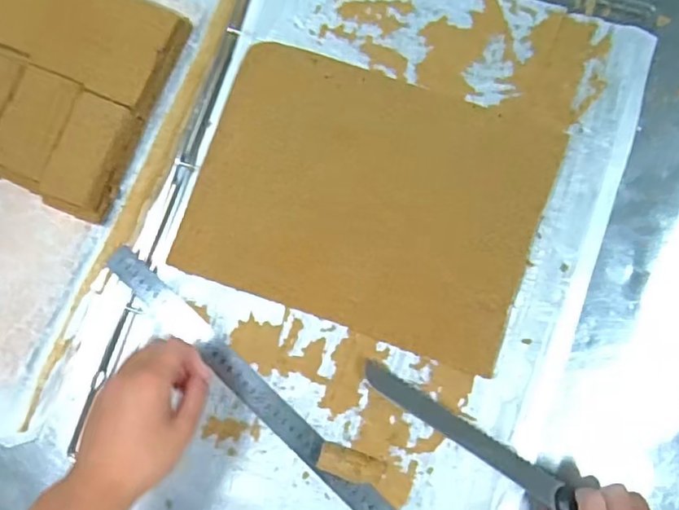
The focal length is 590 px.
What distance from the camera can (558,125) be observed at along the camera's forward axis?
0.55 metres

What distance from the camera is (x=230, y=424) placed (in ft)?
1.81

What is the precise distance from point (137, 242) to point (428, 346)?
0.31 metres

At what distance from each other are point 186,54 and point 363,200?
0.24 meters

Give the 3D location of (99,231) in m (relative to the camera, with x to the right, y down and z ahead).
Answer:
(-0.242, -0.023, 0.597)

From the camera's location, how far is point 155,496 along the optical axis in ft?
1.81

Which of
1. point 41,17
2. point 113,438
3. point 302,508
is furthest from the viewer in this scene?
point 41,17

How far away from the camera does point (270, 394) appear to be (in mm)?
548

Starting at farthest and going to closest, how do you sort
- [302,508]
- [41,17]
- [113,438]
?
[41,17] → [302,508] → [113,438]

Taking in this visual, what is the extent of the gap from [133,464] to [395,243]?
0.931 feet

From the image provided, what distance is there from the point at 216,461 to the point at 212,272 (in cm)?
17.6

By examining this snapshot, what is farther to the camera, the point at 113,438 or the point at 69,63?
the point at 69,63

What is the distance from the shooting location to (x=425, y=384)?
547 millimetres

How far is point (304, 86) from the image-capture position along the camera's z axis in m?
0.56

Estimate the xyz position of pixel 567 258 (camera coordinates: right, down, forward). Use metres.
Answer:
(0.214, 0.003, 0.553)

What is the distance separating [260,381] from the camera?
0.55m

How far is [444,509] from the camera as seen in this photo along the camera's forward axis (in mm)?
534

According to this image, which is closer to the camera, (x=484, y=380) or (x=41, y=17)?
(x=484, y=380)

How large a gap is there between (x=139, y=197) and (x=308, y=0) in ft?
0.85

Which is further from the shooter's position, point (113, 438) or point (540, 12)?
point (540, 12)

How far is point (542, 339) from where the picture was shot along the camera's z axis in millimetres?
542

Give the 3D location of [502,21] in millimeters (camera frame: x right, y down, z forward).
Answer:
(159, -227, 576)

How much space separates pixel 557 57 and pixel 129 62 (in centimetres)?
41.9
